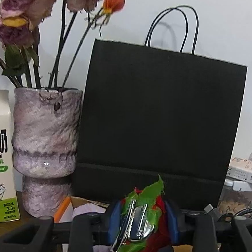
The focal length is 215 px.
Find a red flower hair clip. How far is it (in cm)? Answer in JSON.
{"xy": [142, 221], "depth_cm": 13.2}
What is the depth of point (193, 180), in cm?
35.5
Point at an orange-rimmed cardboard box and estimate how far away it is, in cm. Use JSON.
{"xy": [64, 206], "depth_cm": 30.7}
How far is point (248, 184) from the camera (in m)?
0.363
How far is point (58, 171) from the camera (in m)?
0.339
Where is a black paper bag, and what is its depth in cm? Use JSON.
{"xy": [162, 121], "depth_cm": 33.2}
